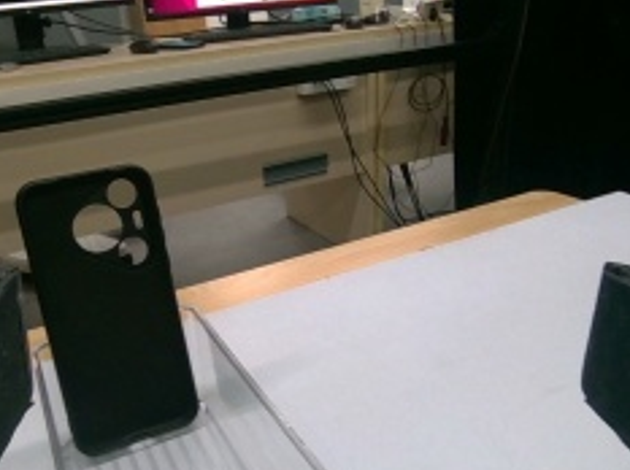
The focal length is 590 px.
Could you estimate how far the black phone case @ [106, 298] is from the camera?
Its depth is about 34.8 cm.

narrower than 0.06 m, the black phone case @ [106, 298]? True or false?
false

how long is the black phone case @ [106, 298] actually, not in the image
Best guess, 16.6 cm.

